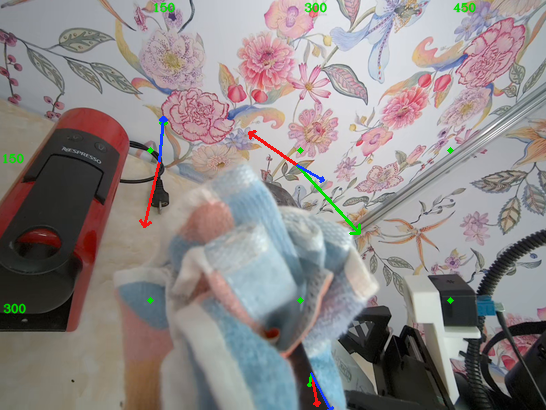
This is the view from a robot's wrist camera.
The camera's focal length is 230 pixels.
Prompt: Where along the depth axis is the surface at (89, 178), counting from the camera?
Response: roughly 21.6 cm

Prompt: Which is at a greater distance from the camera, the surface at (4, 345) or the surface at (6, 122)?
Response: the surface at (6, 122)

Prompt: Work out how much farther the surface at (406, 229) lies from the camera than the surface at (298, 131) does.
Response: roughly 25.3 cm

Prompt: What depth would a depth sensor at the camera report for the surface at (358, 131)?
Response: roughly 65.9 cm

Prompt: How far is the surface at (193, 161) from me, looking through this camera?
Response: roughly 60.9 cm

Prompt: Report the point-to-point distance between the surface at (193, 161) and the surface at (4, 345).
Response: roughly 45.0 cm

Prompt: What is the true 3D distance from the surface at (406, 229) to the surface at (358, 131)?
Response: roughly 43.1 cm

